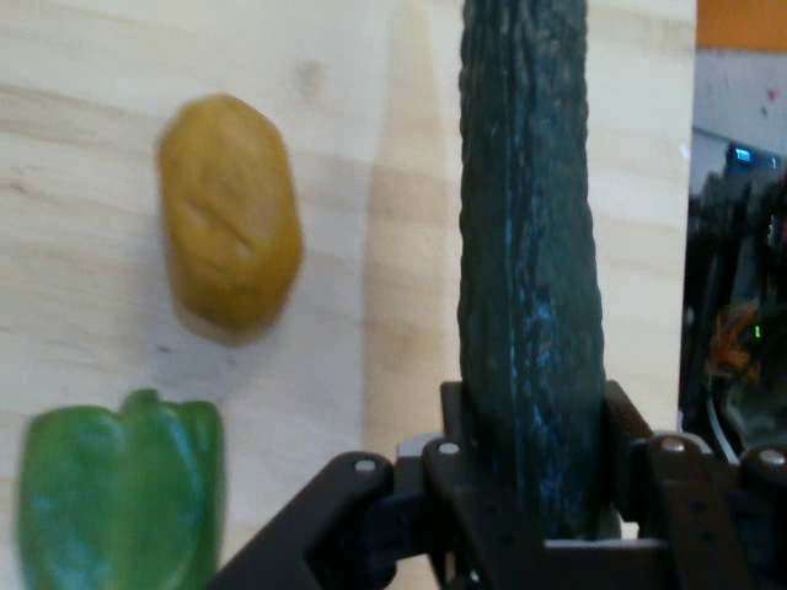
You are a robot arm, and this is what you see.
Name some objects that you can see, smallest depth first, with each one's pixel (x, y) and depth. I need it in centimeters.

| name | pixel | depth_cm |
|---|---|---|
| green bell pepper | [132, 498] | 23.8 |
| yellow potato | [233, 225] | 27.8 |

